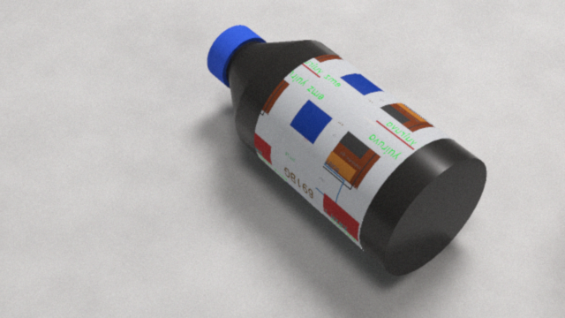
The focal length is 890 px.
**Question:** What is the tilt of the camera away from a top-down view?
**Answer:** 43 deg

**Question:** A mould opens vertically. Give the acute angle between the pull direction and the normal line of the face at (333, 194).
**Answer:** 75 deg

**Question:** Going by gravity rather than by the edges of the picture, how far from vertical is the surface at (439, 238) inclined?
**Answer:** 0 deg

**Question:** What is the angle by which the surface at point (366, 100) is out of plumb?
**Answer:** 83 deg

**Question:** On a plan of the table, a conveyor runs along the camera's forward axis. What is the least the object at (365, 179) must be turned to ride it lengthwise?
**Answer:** 39 deg

